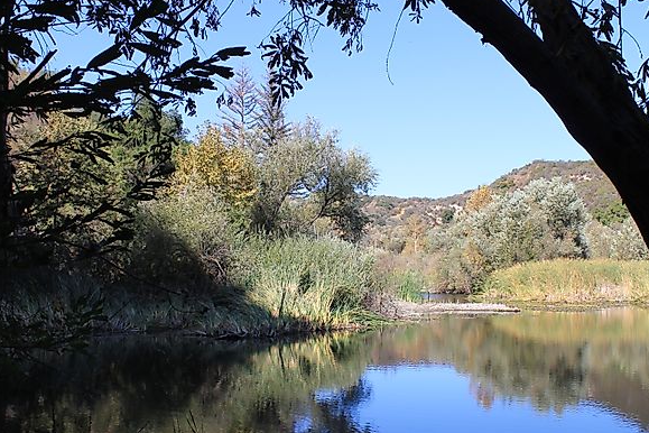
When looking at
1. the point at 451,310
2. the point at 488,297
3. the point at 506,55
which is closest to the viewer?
the point at 506,55

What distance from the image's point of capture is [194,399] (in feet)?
24.5

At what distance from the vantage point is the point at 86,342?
1.83 metres

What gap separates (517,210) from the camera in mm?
28495

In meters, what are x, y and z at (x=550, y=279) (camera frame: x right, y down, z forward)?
(7.26, 2.03, 24.04)

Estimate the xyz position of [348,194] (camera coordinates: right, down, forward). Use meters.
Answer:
(0.63, -0.58, 20.10)

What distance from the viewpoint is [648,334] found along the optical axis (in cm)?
1404

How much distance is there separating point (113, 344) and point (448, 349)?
520cm

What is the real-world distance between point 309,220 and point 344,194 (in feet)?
3.81

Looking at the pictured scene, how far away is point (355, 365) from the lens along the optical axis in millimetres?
10259

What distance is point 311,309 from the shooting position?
14242 mm

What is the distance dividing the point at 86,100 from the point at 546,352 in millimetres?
11514

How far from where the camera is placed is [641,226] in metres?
2.11

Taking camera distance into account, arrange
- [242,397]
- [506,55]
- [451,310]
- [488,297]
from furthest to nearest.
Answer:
[488,297]
[451,310]
[242,397]
[506,55]

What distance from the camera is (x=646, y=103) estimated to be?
2.86 m

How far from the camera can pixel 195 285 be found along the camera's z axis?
1386cm

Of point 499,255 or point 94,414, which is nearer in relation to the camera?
point 94,414

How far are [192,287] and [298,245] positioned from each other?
2.55 m

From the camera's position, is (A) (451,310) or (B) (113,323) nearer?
(B) (113,323)

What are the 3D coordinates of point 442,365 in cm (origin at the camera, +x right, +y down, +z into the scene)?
(165, 208, 1051)

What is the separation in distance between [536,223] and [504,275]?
3.27 meters

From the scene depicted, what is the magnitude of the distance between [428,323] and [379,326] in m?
1.29

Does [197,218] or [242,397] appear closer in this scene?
[242,397]
